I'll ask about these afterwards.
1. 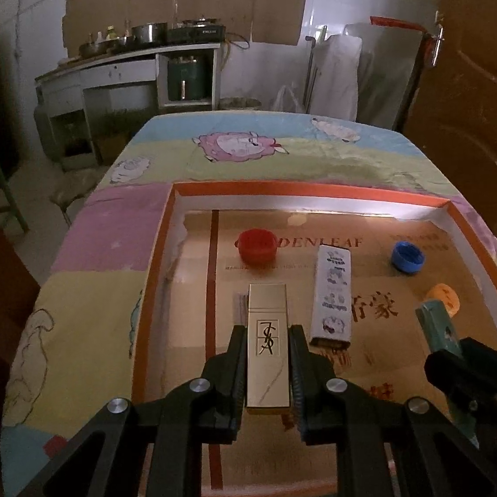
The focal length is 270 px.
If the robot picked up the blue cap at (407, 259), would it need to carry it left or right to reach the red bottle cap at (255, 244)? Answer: Left.
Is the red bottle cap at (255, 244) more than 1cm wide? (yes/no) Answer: Yes.
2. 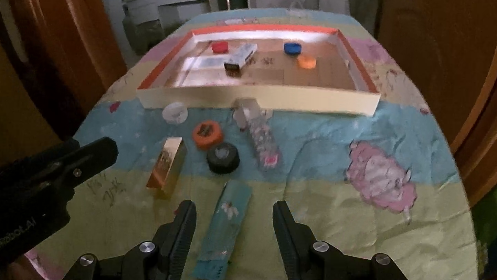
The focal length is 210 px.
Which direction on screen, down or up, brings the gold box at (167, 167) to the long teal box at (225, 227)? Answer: Down.
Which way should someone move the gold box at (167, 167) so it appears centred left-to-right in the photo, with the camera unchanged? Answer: Right.
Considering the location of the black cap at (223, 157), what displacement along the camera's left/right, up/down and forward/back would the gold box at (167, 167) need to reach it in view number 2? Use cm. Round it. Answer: Right by 5cm, then up by 1cm, then forward by 0cm.
